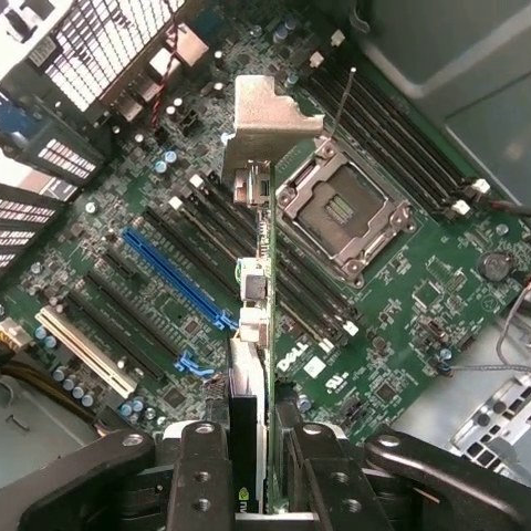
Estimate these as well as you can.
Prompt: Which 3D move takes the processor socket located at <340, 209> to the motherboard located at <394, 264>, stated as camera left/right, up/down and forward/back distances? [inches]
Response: 1.6 inches to the right, 1.6 inches down, 0.2 inches forward

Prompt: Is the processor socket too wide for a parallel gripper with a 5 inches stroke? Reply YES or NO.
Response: NO

